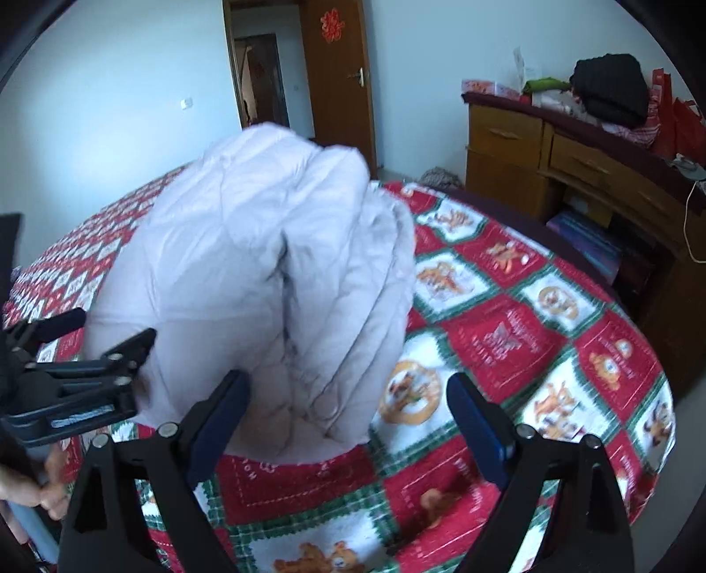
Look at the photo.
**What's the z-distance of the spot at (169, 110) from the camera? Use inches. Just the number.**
57.9

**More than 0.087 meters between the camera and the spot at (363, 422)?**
yes

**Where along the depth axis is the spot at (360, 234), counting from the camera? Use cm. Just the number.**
18.8

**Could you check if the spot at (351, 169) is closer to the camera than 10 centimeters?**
no

